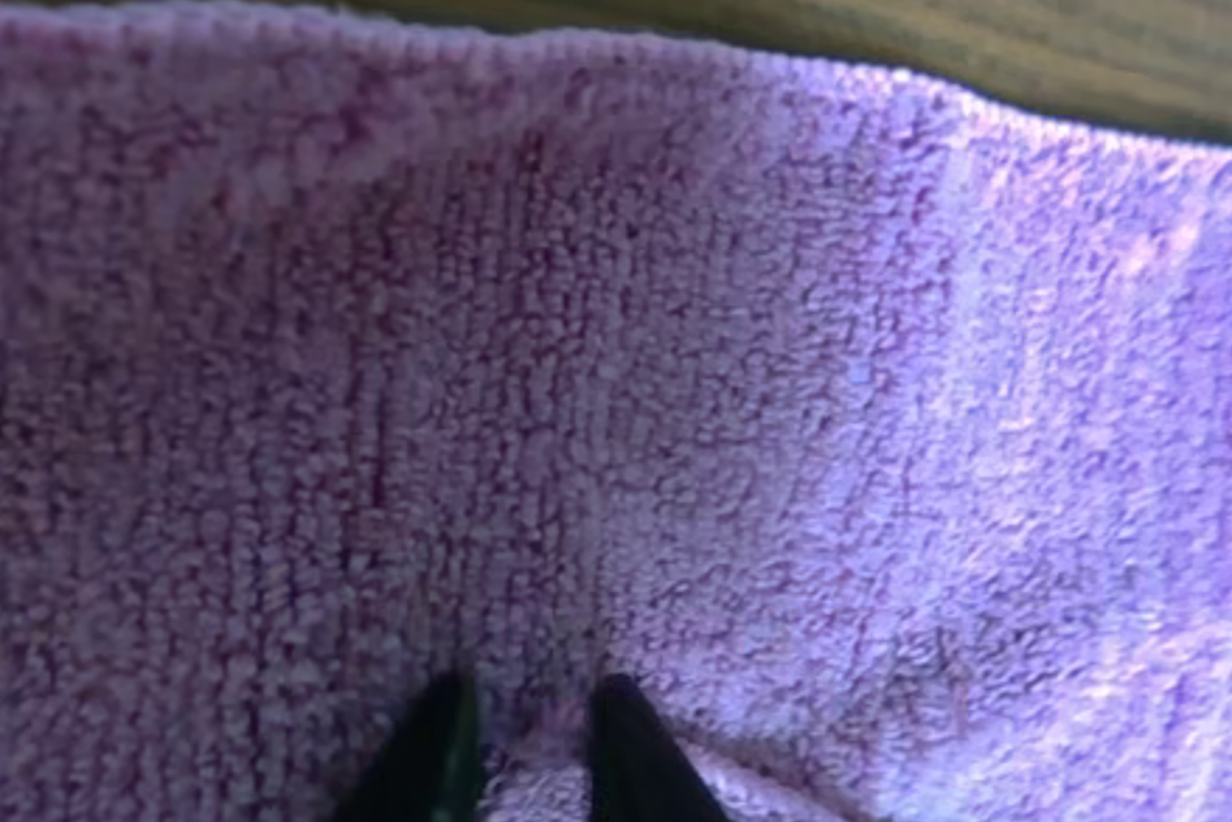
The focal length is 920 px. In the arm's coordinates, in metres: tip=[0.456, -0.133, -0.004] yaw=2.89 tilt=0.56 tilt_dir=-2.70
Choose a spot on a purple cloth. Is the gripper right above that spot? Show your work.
Purple cloth: pixel (380, 352)
Spot straight below the gripper: (516, 719)
Error right in the picture ≈ -0.014 m
Error up in the picture ≈ 0.039 m
Picture right, in the arm's axes = (cos(yaw), sin(yaw)) = (cos(2.89), sin(2.89)) = (-0.969, 0.249)
Picture up, in the arm's axes = (-sin(yaw), cos(yaw)) = (-0.249, -0.969)
Move = error right × picture right + error up × picture up = -0.014 × (-0.969, 0.249) + 0.039 × (-0.249, -0.969) = (0.004, -0.041) m
Target = tip + move = (0.456, -0.133) + (0.004, -0.041) = (0.460, -0.174) m
Length of the move = √(0.004² + (-0.041)²) = 0.041 m
Lined up (within 0.02 m)? 0.041 ≥ 0.02, so no
